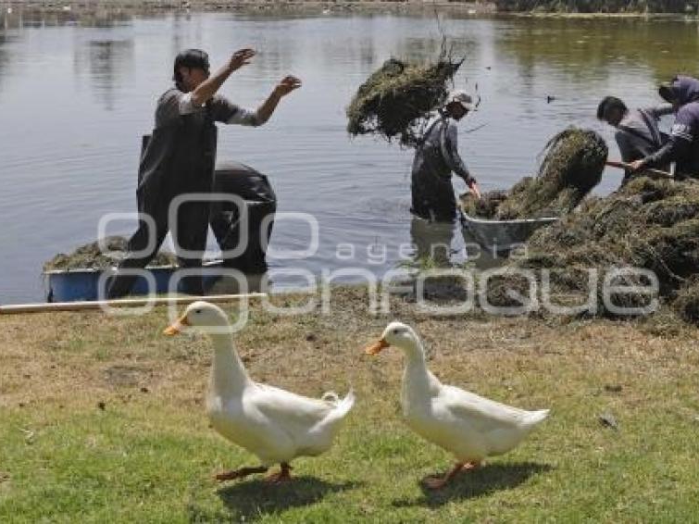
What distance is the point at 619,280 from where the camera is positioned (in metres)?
11.7

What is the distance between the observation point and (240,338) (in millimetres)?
10923

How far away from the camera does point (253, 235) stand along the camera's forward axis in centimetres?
1421

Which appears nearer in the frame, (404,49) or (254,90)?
(254,90)

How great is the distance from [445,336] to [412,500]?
405cm

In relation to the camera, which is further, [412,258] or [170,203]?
[412,258]

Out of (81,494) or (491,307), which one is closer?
(81,494)

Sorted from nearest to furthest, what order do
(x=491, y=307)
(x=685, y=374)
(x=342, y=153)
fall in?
(x=685, y=374) < (x=491, y=307) < (x=342, y=153)

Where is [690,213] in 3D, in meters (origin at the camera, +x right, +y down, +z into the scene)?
(3.61, -0.51, 12.40)

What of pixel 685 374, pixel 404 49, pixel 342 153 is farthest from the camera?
pixel 404 49

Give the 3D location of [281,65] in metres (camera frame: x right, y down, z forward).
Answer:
(-2.44, -7.11, 42.43)

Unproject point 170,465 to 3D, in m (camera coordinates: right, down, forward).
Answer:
(-1.15, 1.31, 7.59)

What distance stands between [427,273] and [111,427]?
522 centimetres

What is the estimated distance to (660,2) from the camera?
73092 millimetres

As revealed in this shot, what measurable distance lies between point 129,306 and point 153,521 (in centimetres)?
523

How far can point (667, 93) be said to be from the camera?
14.3m

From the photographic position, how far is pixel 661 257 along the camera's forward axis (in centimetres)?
1197

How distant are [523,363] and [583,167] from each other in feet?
19.8

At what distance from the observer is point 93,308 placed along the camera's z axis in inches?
463

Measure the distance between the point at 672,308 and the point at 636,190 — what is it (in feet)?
6.85

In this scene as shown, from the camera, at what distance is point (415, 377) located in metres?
7.43

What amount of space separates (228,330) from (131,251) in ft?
18.6

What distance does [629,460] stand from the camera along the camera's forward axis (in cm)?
765
